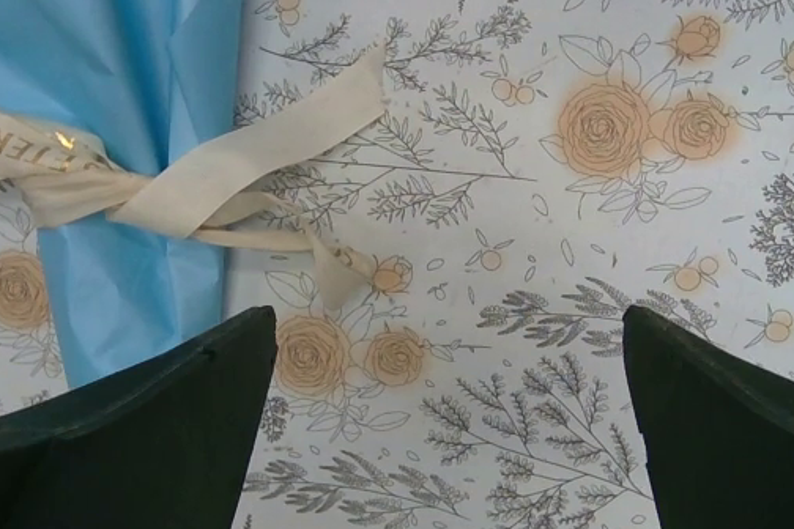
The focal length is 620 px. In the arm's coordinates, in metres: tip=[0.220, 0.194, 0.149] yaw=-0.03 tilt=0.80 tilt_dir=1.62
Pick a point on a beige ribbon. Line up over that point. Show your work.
Beige ribbon: pixel (62, 169)
Spot straight below the gripper: (474, 264)
Gap right in the image ≈ -0.163 m
Gap up in the image ≈ 0.041 m
Image right, in the arm's axes = (cos(yaw), sin(yaw)) = (cos(-0.03), sin(-0.03)) = (1.000, -0.030)
Image up, in the arm's axes = (-sin(yaw), cos(yaw)) = (0.030, 1.000)
Move = gap right × image right + gap up × image up = -0.163 × (1.000, -0.030) + 0.041 × (0.030, 1.000) = (-0.162, 0.046) m
Target = tip + move = (0.220, 0.194) + (-0.162, 0.046) = (0.058, 0.240) m
Distance to move = √((-0.162)² + 0.046²) = 0.168 m
Lined up already (within 0.02 m)? 0.168 ≥ 0.02, so no
